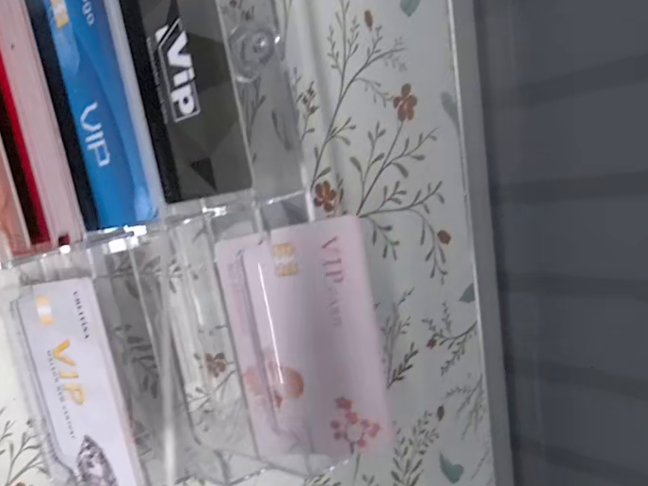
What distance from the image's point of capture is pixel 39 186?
214mm

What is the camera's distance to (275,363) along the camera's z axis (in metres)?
0.243

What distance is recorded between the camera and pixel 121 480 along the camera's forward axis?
24.4 cm

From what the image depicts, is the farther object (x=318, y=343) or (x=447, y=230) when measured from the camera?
(x=447, y=230)

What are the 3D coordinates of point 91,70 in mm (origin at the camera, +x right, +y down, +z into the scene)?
(-84, -58, 222)

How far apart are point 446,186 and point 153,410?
0.803ft

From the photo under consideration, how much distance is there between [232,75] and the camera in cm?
21.5

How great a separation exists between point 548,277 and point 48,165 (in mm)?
344

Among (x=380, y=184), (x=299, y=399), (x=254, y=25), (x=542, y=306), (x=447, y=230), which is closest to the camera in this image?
(x=254, y=25)

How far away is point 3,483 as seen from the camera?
252mm

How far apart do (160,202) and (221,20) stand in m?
0.059

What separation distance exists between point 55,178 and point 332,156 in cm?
18.1

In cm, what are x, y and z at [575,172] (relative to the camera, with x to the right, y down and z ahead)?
(14.3, -3.6, 43.5)

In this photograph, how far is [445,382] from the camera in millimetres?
426

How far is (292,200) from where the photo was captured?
234 millimetres

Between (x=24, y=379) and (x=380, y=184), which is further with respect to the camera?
(x=380, y=184)

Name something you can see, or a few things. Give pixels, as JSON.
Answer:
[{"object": "clear acrylic card rack", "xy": [159, 191]}]

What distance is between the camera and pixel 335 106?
1.213 ft
